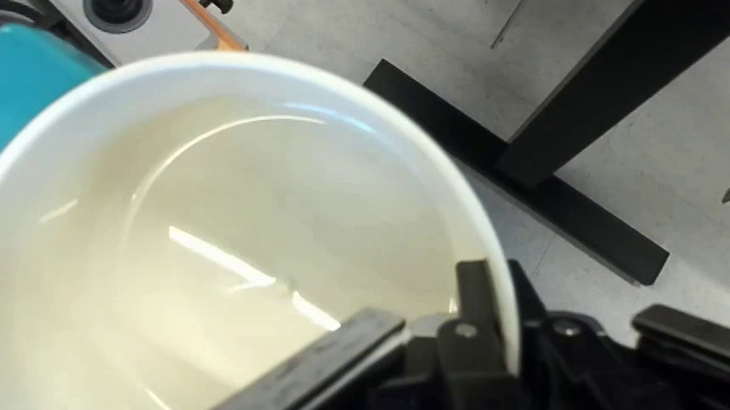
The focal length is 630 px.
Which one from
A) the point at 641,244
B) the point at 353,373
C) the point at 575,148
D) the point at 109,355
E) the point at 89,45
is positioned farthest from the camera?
the point at 641,244

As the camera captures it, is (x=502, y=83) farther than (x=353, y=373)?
Yes

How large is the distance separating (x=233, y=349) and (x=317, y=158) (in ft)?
0.203

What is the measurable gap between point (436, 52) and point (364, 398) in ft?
3.459

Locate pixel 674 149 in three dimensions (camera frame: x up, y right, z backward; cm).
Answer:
(9.7, 54.3, -108.0)

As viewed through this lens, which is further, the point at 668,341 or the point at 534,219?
the point at 534,219

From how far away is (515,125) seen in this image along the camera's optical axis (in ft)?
3.563

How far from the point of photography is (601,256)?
3.368 ft

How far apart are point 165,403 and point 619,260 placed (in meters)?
0.958

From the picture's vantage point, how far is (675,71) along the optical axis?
57.1 cm

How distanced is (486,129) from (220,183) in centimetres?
91.9

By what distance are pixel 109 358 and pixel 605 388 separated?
0.137 metres

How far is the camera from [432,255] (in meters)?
0.173

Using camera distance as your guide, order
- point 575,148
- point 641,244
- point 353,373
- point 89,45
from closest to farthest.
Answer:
point 353,373 < point 89,45 < point 575,148 < point 641,244

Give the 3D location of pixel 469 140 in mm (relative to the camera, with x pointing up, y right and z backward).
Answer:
(108, 176, -1052)

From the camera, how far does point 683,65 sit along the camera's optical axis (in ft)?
1.816

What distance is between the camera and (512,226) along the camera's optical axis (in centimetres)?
104.8

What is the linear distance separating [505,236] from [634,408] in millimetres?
972

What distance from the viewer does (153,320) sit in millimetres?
183

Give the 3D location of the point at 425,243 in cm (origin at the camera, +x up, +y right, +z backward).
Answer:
(-1.1, 1.7, -17.3)

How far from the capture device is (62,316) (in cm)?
17.2

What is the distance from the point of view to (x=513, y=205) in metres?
1.054

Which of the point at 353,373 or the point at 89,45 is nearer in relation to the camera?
the point at 353,373
